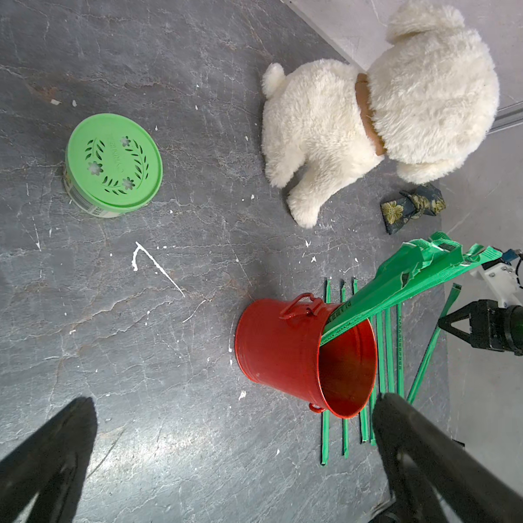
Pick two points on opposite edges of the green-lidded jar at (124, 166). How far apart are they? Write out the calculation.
True span ≈ 6.8 cm
Edge pixels: (65, 162), (162, 169)
Apparent span = √((162 - 65)² + (169 - 162)²) = 97 px
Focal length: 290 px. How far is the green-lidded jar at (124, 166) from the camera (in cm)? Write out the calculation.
Distance = focal length · true span / apparent span = 290 · 6.8 / 97 = 20.3 cm
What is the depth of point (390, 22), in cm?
28.3
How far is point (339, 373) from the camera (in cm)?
30.3
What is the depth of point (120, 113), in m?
0.269
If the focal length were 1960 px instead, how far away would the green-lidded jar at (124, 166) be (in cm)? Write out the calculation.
Distance = focal length · true span / apparent span = 1960 · 6.8 / 97 = 137.4 cm
